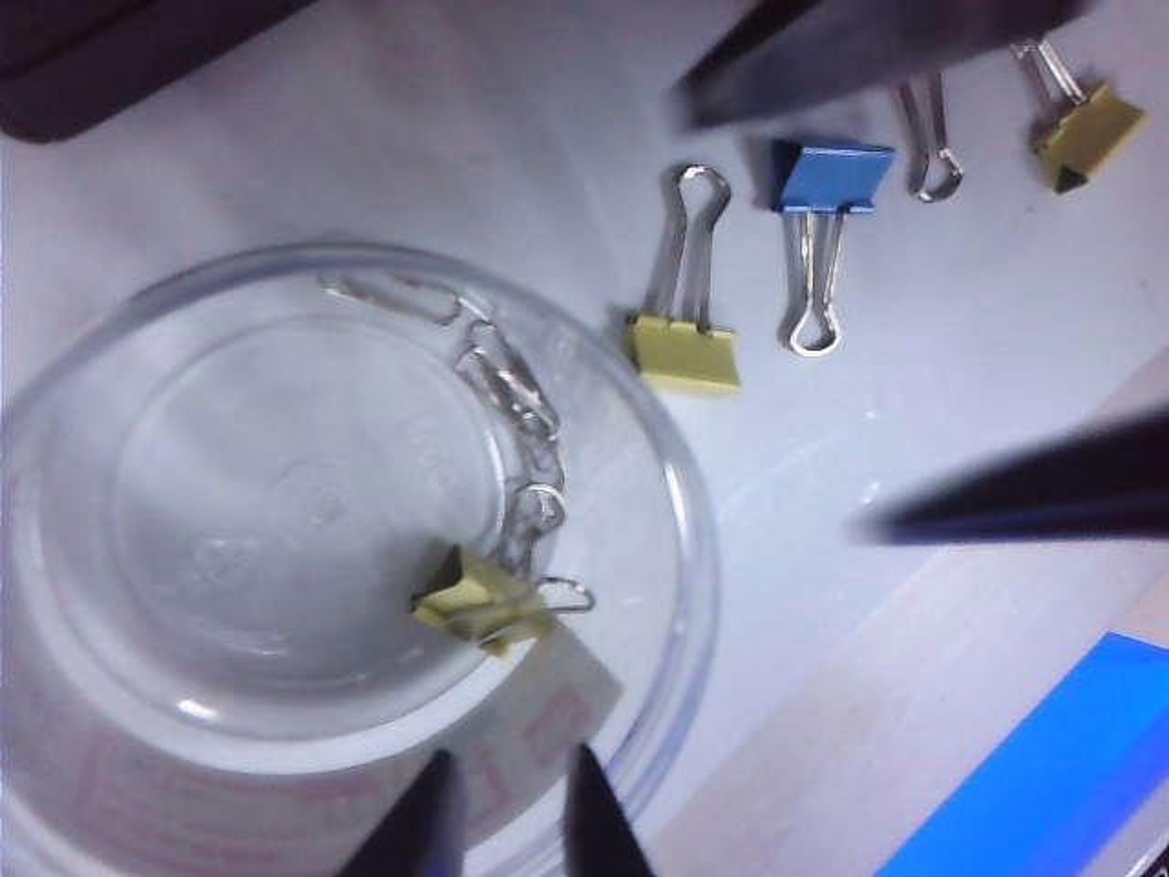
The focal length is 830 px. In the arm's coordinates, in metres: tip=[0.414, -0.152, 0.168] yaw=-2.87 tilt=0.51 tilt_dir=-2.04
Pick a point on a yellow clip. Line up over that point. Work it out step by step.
Yellow clip: pixel (676, 355)
Going straight down, the gripper lands at: (412, 567)
Error right in the picture ≈ 0.056 m
Error up in the picture ≈ 0.045 m
Picture right, in the arm's axes = (cos(yaw), sin(yaw)) = (cos(-2.87), sin(-2.87)) = (-0.963, -0.268)
Picture up, in the arm's axes = (-sin(yaw), cos(yaw)) = (0.268, -0.963)
Move = error right × picture right + error up × picture up = 0.056 × (-0.963, -0.268) + 0.045 × (0.268, -0.963) = (-0.042, -0.058) m
Target = tip + move = (0.414, -0.152) + (-0.042, -0.058) = (0.372, -0.210) m
Distance to move = √((-0.042)² + (-0.058)²) = 0.072 m
Lined up to begin with (within 0.02 m)? 0.072 ≥ 0.02, so no
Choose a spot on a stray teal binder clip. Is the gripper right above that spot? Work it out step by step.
Stray teal binder clip: pixel (830, 181)
Going straight down, the gripper lands at: (412, 567)
Error right in the picture ≈ 0.092 m
Error up in the picture ≈ 0.083 m
Picture right, in the arm's axes = (cos(yaw), sin(yaw)) = (cos(-2.87), sin(-2.87)) = (-0.963, -0.268)
Picture up, in the arm's axes = (-sin(yaw), cos(yaw)) = (0.268, -0.963)
Move = error right × picture right + error up × picture up = 0.092 × (-0.963, -0.268) + 0.083 × (0.268, -0.963) = (-0.066, -0.105) m
Target = tip + move = (0.414, -0.152) + (-0.066, -0.105) = (0.348, -0.257) m
Distance to move = √((-0.066)² + (-0.105)²) = 0.124 m
Lined up (within 0.02 m)? 0.124 ≥ 0.02, so no
